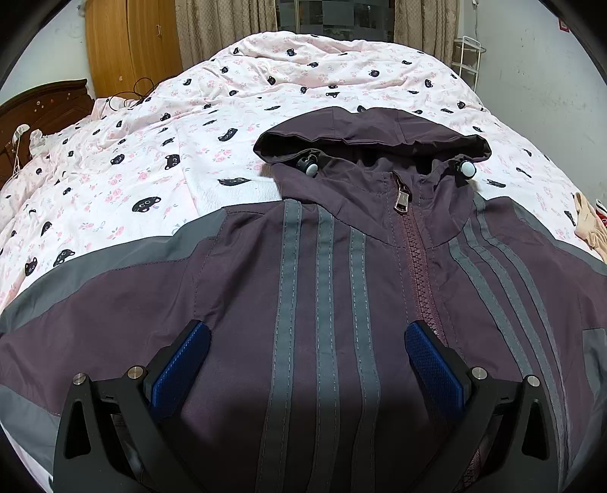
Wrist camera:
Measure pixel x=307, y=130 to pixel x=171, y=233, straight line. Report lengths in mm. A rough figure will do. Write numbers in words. one hundred forty-nine millimetres
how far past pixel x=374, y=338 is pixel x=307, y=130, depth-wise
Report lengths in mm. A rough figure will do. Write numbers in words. ninety-six millimetres
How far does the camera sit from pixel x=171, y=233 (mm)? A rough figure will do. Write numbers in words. one hundred fifty-six millimetres
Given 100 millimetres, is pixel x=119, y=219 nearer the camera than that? no
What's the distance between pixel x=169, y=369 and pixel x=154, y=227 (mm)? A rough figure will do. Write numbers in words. one hundred thirty-nine millimetres
